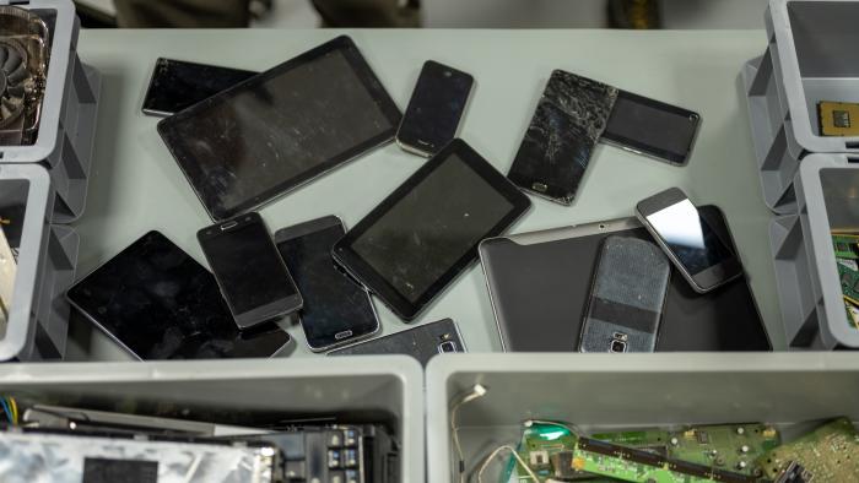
(1) Length of the smartphone at (412, 342) (longest side) (feet)? Leave out the unit.
Solution: 0.5
(2) Using depth, how far is the tablet computer at (563, 289) from the smartphone at (412, 342) (feet)? Leave out the unit.
Solution: 0.5
(3) Could you tell me whether the silver smartphone at (626, 297) would fit into a gap 0.43 ft wide?
Solution: yep
(4) What's the physical length of the black tablet at (281, 128) (feet)? Leave out the unit.
Solution: 0.8
